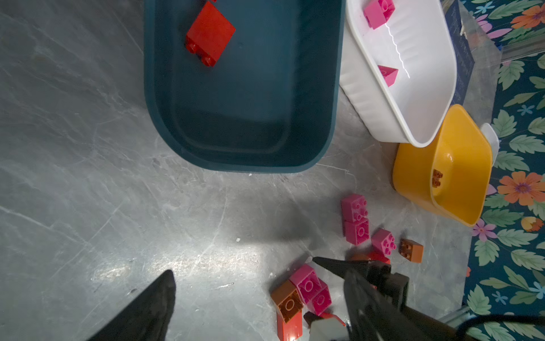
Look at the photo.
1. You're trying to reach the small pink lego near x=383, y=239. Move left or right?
right
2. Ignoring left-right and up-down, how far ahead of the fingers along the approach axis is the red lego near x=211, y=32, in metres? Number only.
0.151
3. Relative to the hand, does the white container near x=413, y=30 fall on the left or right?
right
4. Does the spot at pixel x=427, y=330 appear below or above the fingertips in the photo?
below
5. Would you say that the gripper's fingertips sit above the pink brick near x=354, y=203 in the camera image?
no
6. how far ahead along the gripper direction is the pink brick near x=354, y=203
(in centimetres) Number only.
17.3
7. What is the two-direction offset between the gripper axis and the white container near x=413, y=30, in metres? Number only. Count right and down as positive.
+0.232, -0.138
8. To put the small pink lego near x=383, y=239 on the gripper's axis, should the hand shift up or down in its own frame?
down
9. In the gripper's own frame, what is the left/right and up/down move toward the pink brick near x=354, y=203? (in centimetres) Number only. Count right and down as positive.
+13.6, +8.1
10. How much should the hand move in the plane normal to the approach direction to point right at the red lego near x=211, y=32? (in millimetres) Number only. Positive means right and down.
-50, -116
